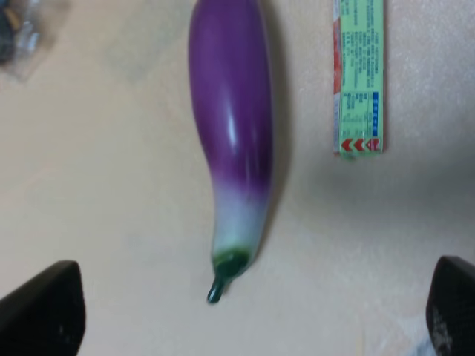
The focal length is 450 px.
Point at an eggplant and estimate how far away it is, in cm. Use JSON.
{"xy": [228, 53], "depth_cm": 20.8}
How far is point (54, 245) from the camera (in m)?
0.236
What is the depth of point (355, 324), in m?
0.239
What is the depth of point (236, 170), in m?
0.213
